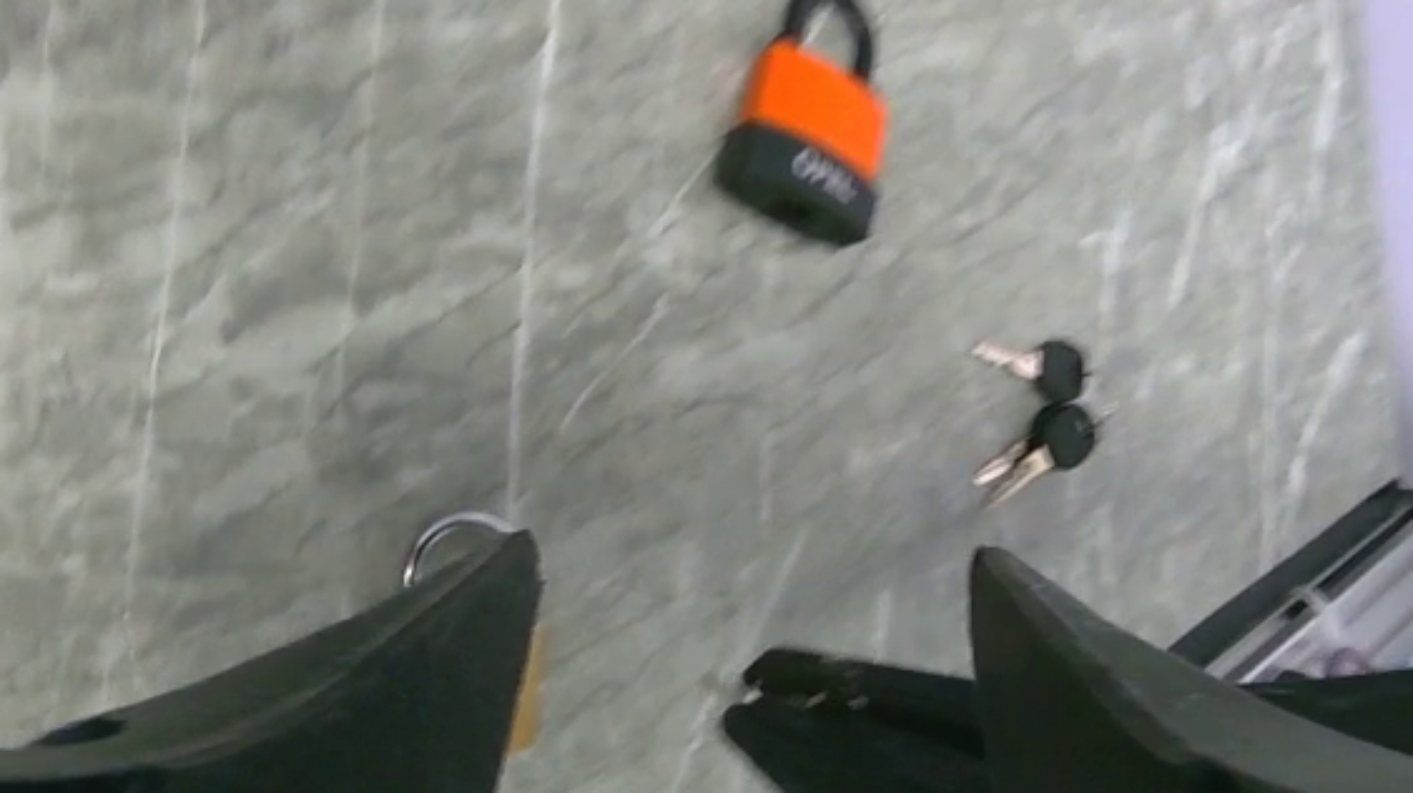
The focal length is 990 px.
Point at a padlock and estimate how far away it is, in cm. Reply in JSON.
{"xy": [801, 151], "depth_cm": 26.1}
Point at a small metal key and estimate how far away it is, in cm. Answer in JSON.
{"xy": [1057, 440], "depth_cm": 34.8}
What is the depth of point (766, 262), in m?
0.285
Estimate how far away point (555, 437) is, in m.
0.250
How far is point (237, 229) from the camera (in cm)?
20.6
